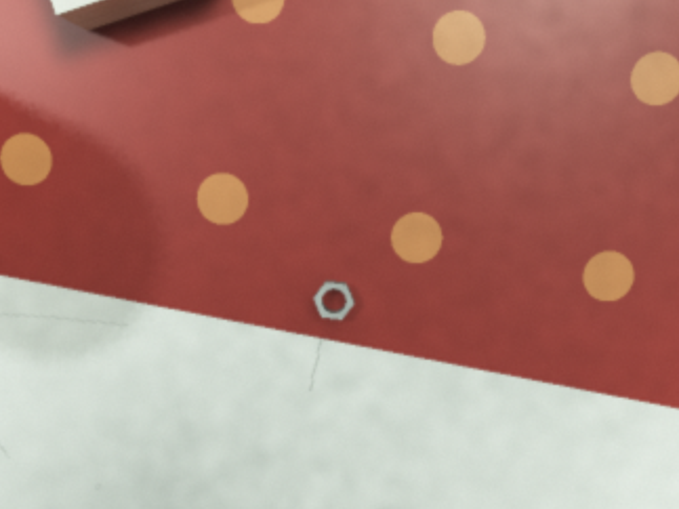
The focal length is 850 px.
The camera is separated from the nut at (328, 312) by 0.23m.
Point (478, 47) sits 0.23m from the camera.
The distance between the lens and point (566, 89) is 0.23m.
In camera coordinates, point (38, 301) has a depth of 0.24m.
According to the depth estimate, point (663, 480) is 0.24m from the camera.
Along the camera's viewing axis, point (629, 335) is 0.24m out.
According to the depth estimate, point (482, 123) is 0.23m from the camera.
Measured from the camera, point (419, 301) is 0.24m away.
